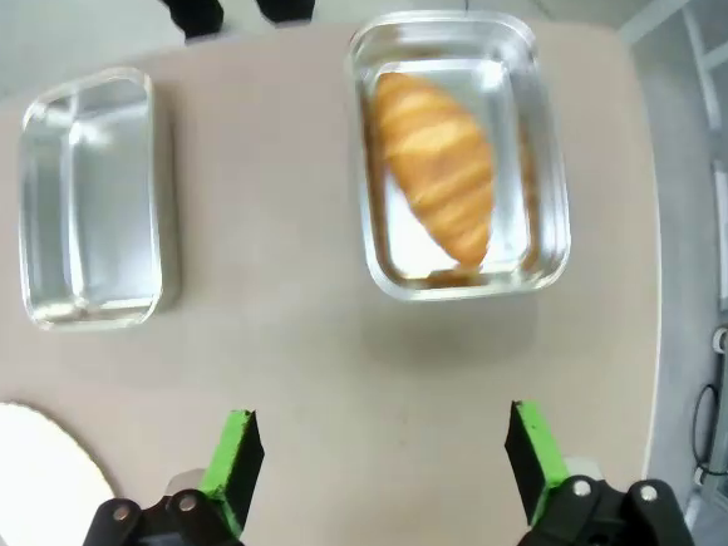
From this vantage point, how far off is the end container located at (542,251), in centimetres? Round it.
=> Around 30 cm.
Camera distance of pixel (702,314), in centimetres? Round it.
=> Around 118 cm.
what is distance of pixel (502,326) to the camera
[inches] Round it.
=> Around 13 in.
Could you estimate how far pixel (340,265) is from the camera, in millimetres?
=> Around 326 mm.
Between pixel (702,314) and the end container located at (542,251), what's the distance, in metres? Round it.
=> Around 1.32 m.
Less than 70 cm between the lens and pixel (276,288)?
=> Yes.
